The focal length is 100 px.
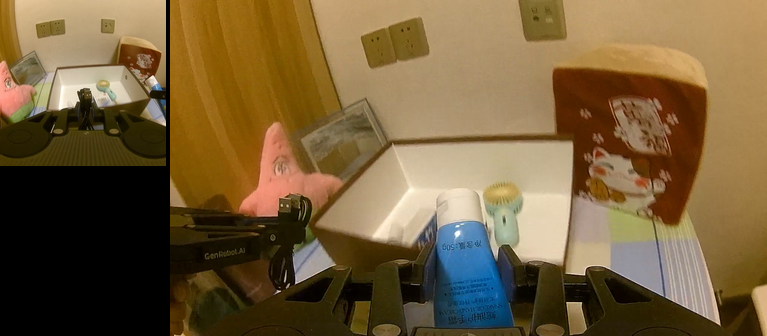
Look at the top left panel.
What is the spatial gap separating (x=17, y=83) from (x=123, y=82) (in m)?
0.56

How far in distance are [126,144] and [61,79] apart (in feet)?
1.49

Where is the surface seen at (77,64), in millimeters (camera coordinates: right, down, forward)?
(-35, -119, 624)

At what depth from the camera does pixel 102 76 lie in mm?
485

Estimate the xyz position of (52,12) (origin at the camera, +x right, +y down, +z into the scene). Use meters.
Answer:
(-0.172, -0.389, 0.402)

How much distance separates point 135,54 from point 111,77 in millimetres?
172

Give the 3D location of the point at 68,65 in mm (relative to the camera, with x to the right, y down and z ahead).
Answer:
(-93, -116, 617)

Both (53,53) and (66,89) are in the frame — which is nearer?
(66,89)

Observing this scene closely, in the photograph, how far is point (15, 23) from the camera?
14.80 inches

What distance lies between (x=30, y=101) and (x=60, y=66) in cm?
33.0

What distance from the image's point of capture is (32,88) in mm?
406

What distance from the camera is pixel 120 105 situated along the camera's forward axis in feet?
0.84

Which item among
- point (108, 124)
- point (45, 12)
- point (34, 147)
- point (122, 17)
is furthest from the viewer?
point (122, 17)

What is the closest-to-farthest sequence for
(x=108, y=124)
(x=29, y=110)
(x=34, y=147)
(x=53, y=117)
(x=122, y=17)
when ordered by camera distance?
(x=34, y=147), (x=108, y=124), (x=53, y=117), (x=29, y=110), (x=122, y=17)

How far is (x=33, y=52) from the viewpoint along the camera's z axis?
19.82 inches

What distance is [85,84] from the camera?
1.667ft

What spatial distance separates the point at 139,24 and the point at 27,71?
2.547ft

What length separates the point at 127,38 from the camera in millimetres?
462

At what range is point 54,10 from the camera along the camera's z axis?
396 mm

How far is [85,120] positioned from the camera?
0.13 meters

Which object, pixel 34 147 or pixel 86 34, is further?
pixel 86 34

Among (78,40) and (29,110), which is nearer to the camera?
(29,110)

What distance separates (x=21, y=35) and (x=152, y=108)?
824 mm
